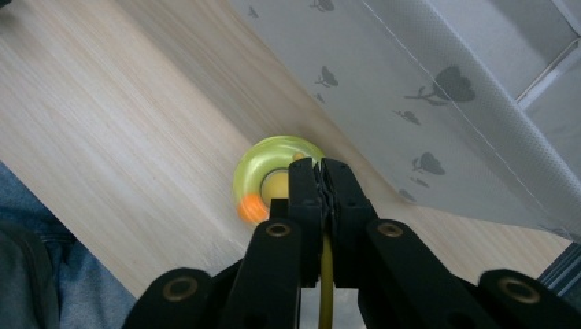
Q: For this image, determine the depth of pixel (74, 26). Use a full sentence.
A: The z-distance from the camera to pixel (74, 26) is 29.8cm.
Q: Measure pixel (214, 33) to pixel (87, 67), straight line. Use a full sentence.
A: The distance of pixel (214, 33) from pixel (87, 67) is about 13.2cm.
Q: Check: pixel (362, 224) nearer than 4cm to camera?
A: Nope
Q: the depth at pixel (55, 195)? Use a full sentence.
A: Seen from the camera, pixel (55, 195) lies at a depth of 29.3cm.
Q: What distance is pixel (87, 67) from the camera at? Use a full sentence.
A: The range from the camera to pixel (87, 67) is 29.7cm.
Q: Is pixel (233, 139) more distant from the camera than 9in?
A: Yep
